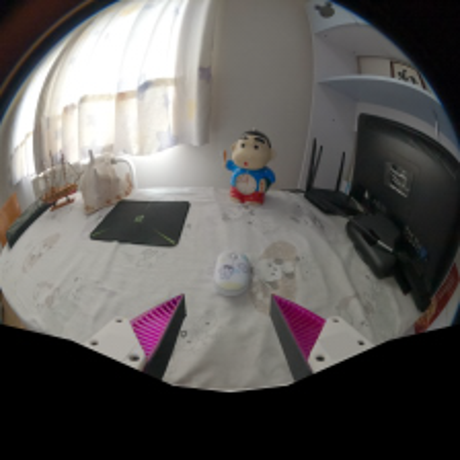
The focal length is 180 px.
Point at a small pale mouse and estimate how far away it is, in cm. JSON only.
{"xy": [233, 272], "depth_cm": 29.6}
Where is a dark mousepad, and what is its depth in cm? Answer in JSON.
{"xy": [134, 222], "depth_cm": 42.6}
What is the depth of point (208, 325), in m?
0.236
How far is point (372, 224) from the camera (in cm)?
37.0
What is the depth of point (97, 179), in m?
0.416
